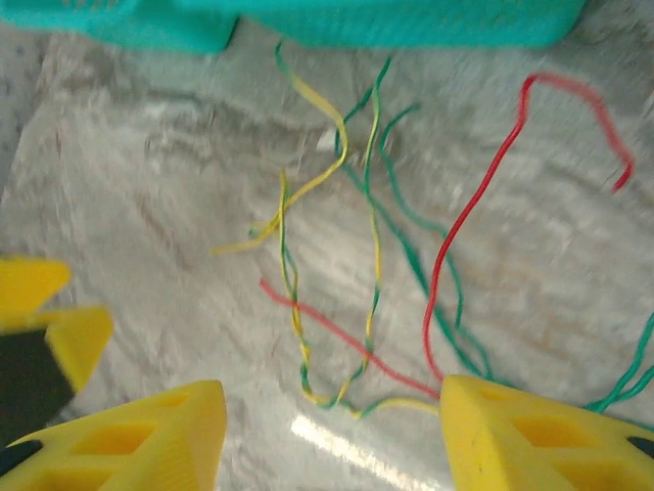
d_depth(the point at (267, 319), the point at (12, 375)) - 140 millimetres
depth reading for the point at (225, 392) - 307 millimetres
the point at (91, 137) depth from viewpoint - 470 millimetres
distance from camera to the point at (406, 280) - 251 millimetres
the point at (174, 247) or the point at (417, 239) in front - the point at (417, 239)
